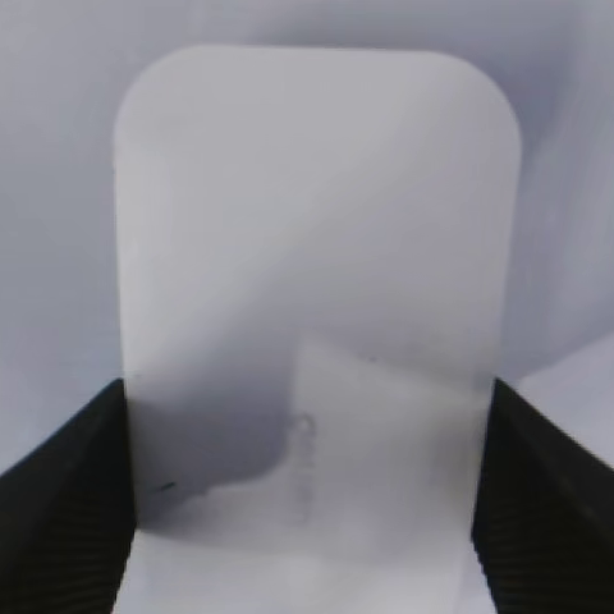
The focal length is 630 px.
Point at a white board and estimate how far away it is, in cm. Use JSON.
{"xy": [317, 197], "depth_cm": 9.4}
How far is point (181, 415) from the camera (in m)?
0.104
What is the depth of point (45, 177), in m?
0.134
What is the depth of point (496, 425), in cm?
10.0
